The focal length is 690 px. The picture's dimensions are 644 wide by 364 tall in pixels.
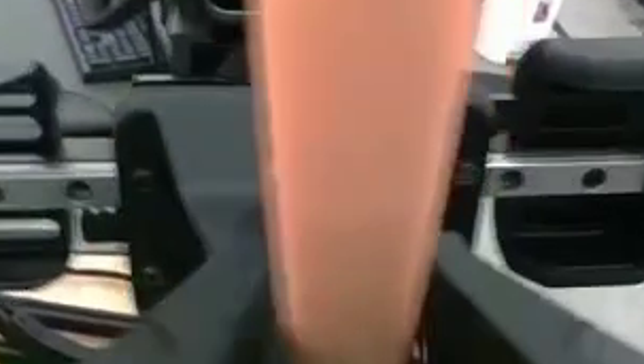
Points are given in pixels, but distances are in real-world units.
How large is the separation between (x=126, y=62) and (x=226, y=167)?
96.0 cm

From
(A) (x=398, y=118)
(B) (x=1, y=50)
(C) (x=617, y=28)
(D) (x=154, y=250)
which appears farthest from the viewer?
(C) (x=617, y=28)

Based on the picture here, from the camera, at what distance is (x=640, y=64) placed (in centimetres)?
15.8

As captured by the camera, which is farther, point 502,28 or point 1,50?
point 502,28

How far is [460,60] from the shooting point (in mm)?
67

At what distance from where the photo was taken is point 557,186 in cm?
17.4

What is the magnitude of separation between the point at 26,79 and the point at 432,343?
106 mm

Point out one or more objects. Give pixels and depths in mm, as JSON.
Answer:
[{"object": "cream handle", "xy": [343, 301], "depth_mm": 83}]

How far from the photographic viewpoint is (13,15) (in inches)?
46.16

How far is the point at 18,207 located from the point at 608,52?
0.143 metres

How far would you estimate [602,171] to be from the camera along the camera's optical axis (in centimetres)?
17.4

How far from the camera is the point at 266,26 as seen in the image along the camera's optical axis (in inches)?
2.55

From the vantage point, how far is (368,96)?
6.9 cm

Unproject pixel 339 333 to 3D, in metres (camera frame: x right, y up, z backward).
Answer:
(0.002, -0.018, -0.086)

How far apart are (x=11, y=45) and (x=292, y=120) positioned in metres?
1.144

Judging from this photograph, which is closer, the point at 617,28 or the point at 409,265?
the point at 409,265

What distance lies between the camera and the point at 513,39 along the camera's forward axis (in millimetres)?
3720

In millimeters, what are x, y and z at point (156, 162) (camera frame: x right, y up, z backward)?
(-35, 4, -145)
